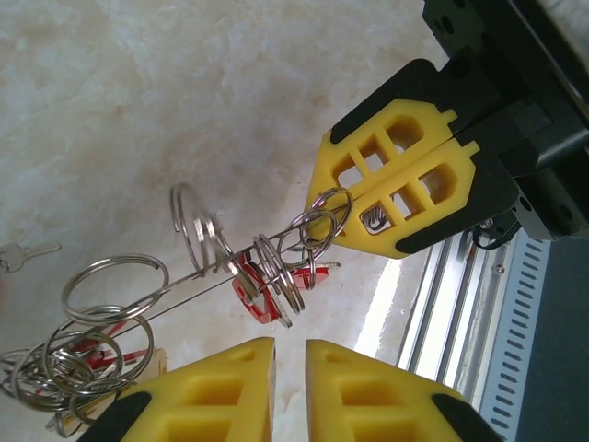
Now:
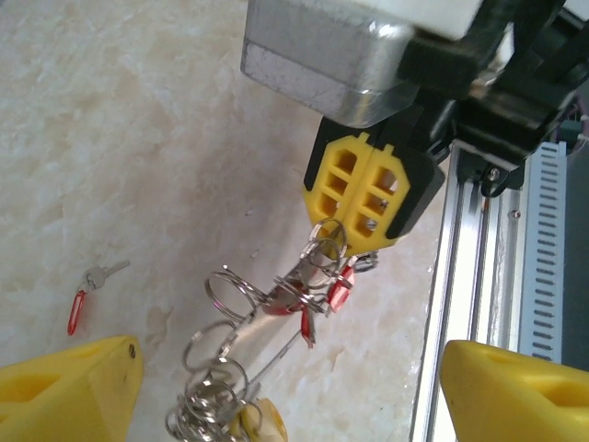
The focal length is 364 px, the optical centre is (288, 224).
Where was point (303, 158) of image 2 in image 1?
[291, 162]
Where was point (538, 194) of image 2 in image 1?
[523, 252]
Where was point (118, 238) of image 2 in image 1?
[51, 212]
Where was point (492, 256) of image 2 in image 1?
[470, 308]
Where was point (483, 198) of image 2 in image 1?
[471, 245]
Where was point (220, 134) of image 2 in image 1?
[200, 113]
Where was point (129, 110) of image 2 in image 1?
[92, 57]
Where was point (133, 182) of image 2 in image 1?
[83, 147]
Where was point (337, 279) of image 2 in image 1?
moved
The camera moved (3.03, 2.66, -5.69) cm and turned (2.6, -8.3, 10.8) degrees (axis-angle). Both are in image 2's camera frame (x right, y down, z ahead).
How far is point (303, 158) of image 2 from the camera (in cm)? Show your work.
Match in image 1: (291, 162)
Lens distortion: small
Without the rotation = (291, 162) rotated by (-2.6, 8.3, -10.8) degrees = (333, 174)
Shift in x = 333 − 303 = 30 px
Pixels from centre = 333 − 288 = 45 px
Depth = (focal length × move right − pixels from centre × move ahead) ÷ shift = (364 × 3.03 − 45 × (-5.69)) ÷ 30 = (1102.92 − (-256.05)) ÷ 30 = 1358.97 ÷ 30 = 45.3 cm
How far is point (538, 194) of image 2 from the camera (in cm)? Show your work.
Match in image 1: (523, 252)
Lens distortion: small
Without the rotation = (523, 252) rotated by (-2.6, 8.3, -10.8) degrees = (609, 218)
Shift in x = 609 − 538 = 71 px
Pixels from centre = 609 − 288 = 321 px
Depth = (focal length × move right − pixels from centre × move ahead) ÷ shift = (364 × 3.03 − 321 × (-5.69)) ÷ 71 = (1102.92 − (-1826.49)) ÷ 71 = 2929.41 ÷ 71 = 41.3 cm
